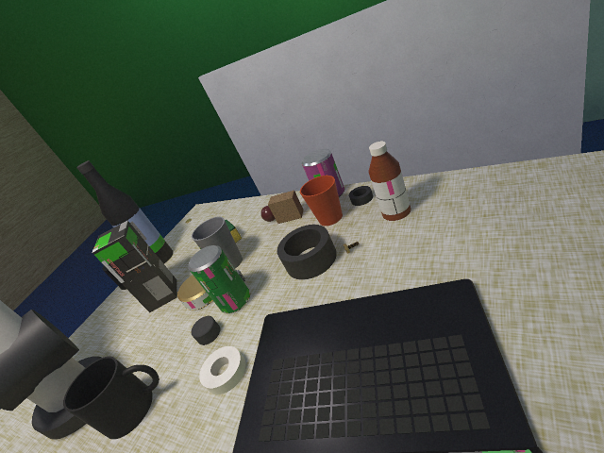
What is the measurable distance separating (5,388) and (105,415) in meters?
0.151

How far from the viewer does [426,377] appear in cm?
40.9

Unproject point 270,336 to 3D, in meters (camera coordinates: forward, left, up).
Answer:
(0.554, 0.051, -0.177)

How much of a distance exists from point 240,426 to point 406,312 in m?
0.271

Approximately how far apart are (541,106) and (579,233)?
0.547m

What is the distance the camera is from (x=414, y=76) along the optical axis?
0.953 metres

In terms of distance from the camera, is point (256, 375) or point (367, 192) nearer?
point (256, 375)

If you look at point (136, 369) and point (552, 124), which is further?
point (552, 124)

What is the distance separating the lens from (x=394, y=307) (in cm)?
50.6

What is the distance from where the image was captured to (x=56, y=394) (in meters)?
0.558

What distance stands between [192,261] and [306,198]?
0.260 m

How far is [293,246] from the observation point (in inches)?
27.62

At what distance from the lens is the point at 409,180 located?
77.6 cm

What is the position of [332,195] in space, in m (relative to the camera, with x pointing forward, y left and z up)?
(0.715, -0.064, 0.064)

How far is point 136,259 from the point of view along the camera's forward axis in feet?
2.277

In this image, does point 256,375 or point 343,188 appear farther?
point 343,188

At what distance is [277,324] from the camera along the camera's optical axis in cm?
56.8

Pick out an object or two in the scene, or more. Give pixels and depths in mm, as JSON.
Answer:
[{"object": "mug", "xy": [115, 400], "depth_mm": 502}, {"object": "cylinder", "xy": [205, 330], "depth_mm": 602}, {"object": "cup", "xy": [324, 201], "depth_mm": 712}]
